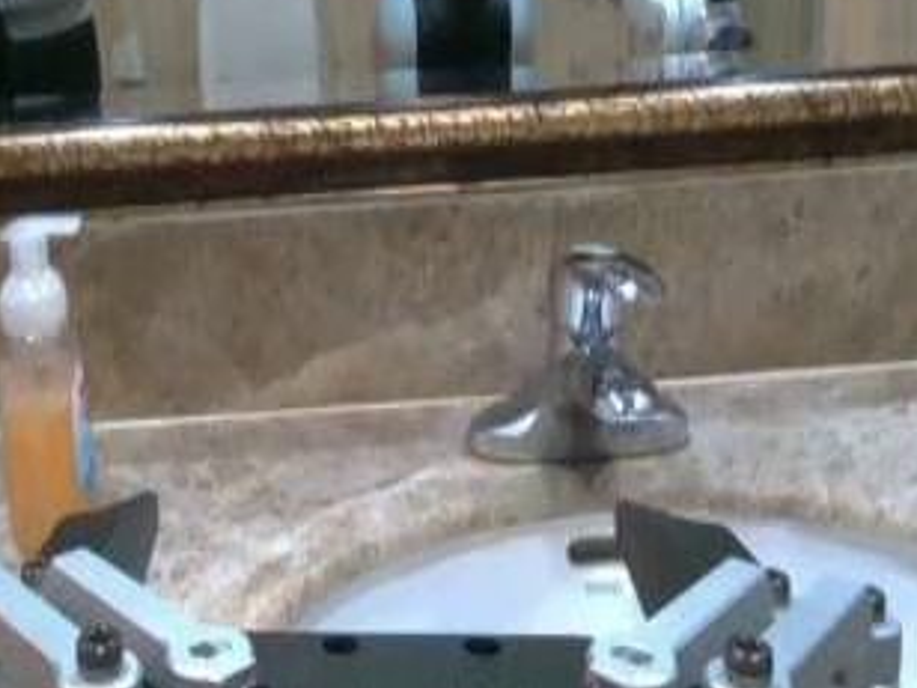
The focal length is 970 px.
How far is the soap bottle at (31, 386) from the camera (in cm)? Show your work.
Real size ~ 4.5 cm
Edges: (2, 389), (82, 383)
Size in pixels = sqrt((82 - 2)**2 + (389 - 383)**2) = 80 px
Depth = focal length * real size / size in pixels = 970 * 4.5 / 80 = 54.6 cm
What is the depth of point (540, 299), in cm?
73.0
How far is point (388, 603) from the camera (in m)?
0.567
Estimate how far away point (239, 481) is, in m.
0.663
